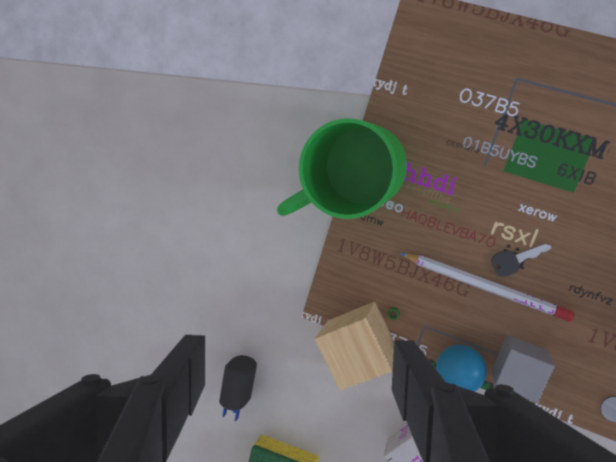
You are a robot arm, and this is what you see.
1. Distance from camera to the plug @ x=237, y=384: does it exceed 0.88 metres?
No
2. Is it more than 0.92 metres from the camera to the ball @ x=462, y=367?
No
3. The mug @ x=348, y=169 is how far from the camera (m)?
About 0.442 metres
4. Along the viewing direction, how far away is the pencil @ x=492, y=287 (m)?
About 0.420 metres
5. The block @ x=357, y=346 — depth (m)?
About 0.417 metres
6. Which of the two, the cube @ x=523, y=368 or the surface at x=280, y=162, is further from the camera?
The surface at x=280, y=162
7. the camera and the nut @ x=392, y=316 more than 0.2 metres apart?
Yes
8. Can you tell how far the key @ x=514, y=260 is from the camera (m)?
About 0.417 metres
